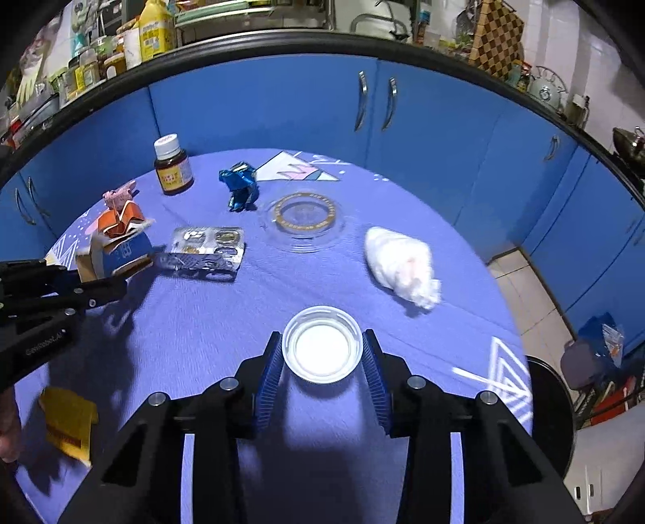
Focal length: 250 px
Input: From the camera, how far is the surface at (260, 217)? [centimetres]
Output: 22.7 centimetres, roughly.
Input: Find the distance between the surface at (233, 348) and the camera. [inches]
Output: I'd say 5.9 inches.
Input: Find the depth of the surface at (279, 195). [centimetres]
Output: I'd estimate 25.2 centimetres.
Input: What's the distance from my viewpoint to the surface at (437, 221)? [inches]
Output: It's roughly 9.4 inches from the lens.
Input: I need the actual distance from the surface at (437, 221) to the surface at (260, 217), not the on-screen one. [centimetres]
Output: Around 18.1 centimetres.
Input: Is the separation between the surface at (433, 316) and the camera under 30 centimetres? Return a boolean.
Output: true
